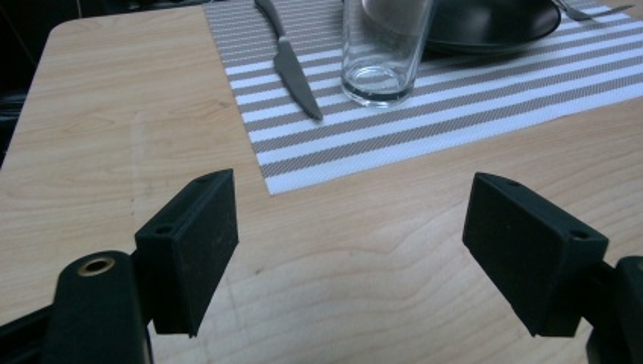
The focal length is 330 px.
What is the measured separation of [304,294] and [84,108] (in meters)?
0.23

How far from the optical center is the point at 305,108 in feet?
0.80

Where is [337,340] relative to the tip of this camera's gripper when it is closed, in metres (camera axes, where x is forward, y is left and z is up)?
(0.029, 0.003, -0.061)

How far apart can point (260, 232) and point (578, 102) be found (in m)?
0.27

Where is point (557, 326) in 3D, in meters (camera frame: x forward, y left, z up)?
(0.072, -0.052, -0.032)

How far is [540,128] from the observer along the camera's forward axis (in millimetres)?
240

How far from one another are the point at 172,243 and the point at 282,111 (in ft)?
0.64

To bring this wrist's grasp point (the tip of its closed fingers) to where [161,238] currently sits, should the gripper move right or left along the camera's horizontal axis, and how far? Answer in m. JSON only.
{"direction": "left", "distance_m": 0.041}

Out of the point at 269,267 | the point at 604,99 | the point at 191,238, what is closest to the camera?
the point at 191,238

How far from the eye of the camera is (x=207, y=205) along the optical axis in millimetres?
79

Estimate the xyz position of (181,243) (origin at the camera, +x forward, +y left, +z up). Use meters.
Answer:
(0.067, 0.029, -0.012)

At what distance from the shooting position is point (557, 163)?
0.22 meters

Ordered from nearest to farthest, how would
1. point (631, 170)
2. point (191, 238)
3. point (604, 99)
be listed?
point (191, 238)
point (631, 170)
point (604, 99)

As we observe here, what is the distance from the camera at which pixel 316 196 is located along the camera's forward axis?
195mm

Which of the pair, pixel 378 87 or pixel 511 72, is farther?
pixel 511 72

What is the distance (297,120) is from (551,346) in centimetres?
19.3

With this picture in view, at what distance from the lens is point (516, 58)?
30.6cm

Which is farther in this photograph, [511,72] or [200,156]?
[511,72]

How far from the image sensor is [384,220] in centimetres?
18.4

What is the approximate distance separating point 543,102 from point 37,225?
0.35 meters

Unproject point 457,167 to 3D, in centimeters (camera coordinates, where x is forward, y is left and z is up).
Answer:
(21.2, -8.7, 1.0)

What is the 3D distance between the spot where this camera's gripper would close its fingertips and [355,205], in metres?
0.08

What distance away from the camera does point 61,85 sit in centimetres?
26.8

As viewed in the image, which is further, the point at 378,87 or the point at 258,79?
the point at 258,79

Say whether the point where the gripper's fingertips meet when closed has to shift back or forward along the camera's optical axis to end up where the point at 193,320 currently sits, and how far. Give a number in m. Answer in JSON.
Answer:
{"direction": "back", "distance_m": 0.041}

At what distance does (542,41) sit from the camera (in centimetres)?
33.0

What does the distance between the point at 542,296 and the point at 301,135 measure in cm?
18.0
